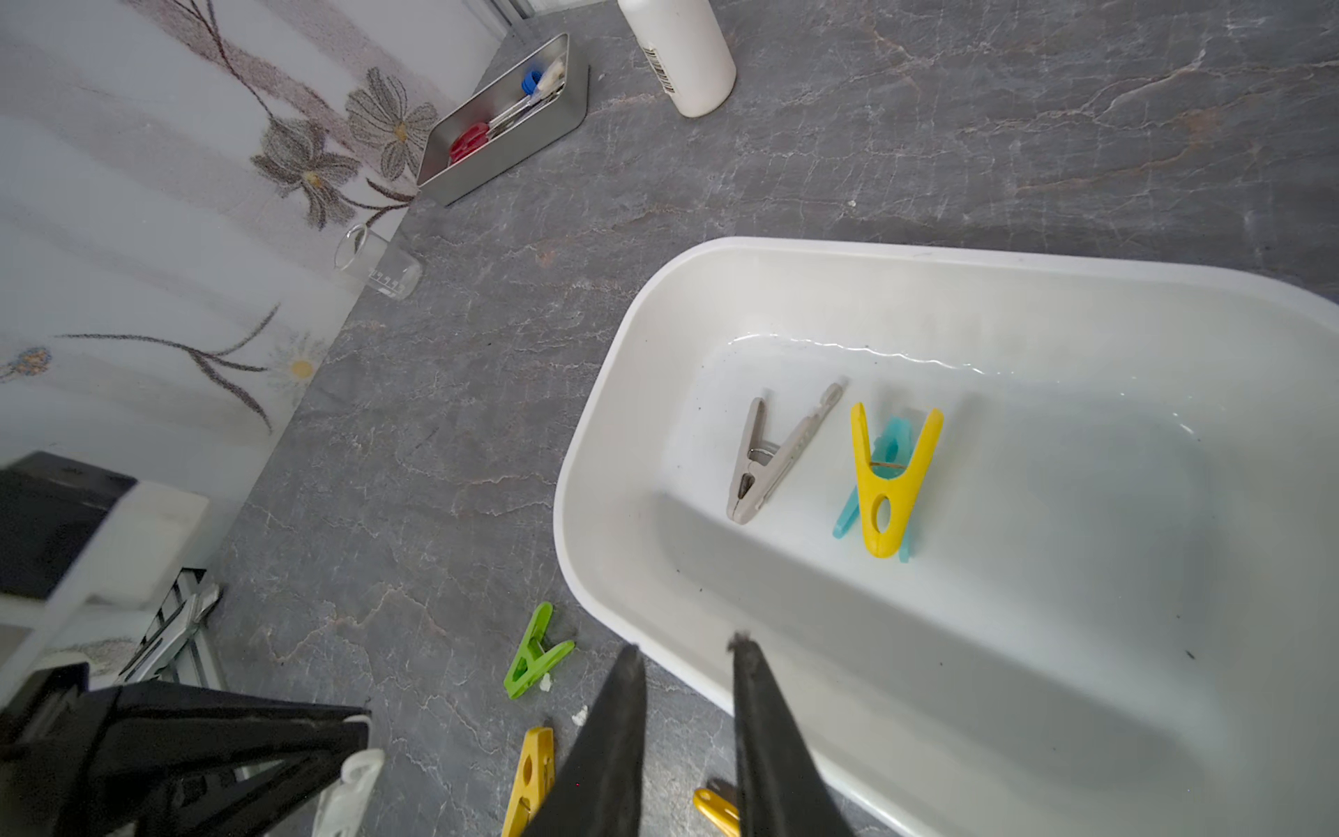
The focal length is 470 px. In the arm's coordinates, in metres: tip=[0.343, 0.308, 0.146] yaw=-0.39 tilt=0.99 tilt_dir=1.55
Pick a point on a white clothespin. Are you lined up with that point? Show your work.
White clothespin: at (356, 784)
Where the gripper would land if lowered straight down: (828, 658)
Gap right in the image ≈ -0.177 m
Gap up in the image ≈ -0.046 m
Image right, in the arm's axes = (cos(yaw), sin(yaw)) = (cos(-0.39), sin(-0.39)) = (0.925, -0.380)
Image up, in the arm's axes = (-sin(yaw), cos(yaw)) = (0.380, 0.925)
Move = gap right · image right + gap up · image up = -0.177 · (0.925, -0.380) + (-0.046) · (0.380, 0.925) = (-0.181, 0.025) m
Target = tip + move = (0.343, 0.308) + (-0.181, 0.025) = (0.162, 0.333) m
Distance to move = √((-0.181)² + 0.025²) = 0.183 m
Lined up (within 0.02 m)? 0.183 ≥ 0.02, so no
